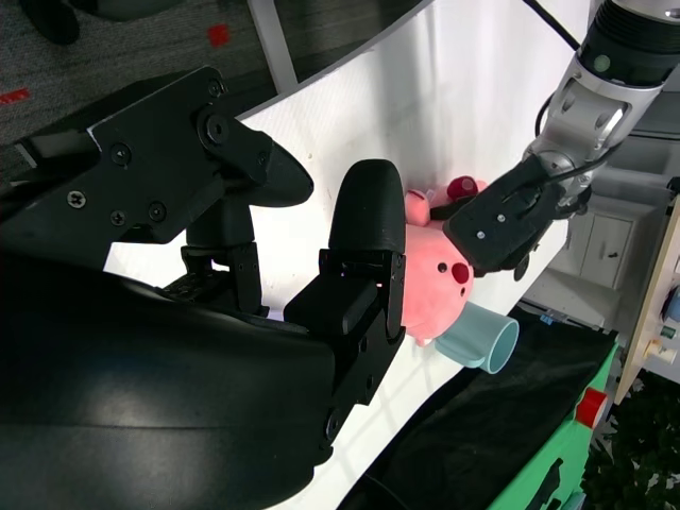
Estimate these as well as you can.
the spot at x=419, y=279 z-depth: 0.36 metres.
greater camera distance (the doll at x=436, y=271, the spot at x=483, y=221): The doll at x=436, y=271.
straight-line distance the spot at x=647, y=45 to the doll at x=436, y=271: 0.21 metres.
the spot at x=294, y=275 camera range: 0.34 metres.
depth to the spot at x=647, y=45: 0.24 metres.
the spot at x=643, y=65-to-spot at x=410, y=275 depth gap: 0.11 metres.
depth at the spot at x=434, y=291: 0.37 metres.
